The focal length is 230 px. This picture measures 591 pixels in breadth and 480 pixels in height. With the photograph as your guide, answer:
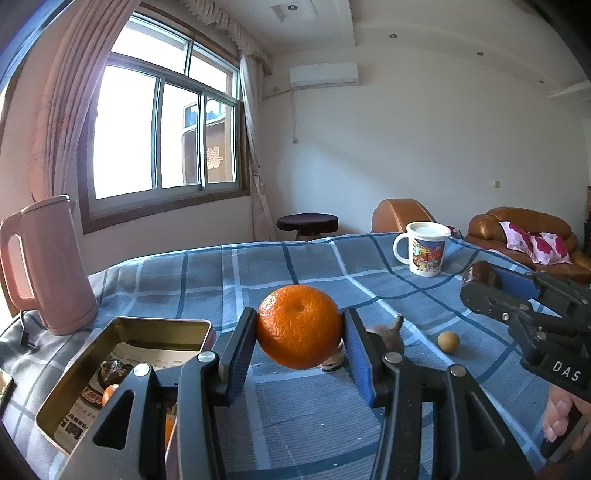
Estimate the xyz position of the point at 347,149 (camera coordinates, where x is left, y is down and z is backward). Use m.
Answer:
(-0.559, -1.191, -2.331)

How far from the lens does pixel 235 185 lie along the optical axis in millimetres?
2282

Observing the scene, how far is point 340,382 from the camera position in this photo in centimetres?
19.7

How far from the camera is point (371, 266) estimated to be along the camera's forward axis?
0.467 metres

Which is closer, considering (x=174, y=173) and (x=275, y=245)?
(x=275, y=245)

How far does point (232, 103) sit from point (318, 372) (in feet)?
8.301

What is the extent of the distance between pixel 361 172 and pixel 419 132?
0.876 m

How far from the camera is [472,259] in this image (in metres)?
0.388

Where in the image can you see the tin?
(65, 391)

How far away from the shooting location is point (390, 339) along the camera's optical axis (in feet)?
0.652

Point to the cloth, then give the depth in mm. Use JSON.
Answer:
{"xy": [302, 417], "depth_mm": 158}

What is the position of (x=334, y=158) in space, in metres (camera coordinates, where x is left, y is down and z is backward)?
(-0.425, -1.096, -2.404)

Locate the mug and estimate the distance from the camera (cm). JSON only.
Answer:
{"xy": [425, 248], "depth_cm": 40.0}

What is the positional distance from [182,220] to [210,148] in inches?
34.18

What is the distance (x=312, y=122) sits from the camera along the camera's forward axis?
232.9cm

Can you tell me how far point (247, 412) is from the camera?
0.161 meters

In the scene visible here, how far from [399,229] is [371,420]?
130.3 centimetres

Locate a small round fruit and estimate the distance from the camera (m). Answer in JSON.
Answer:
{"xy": [447, 342], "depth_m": 0.208}

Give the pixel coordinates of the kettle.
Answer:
[48,265]

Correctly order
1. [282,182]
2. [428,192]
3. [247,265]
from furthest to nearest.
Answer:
1. [282,182]
2. [428,192]
3. [247,265]

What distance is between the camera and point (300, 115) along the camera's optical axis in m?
2.330

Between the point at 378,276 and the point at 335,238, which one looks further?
the point at 335,238
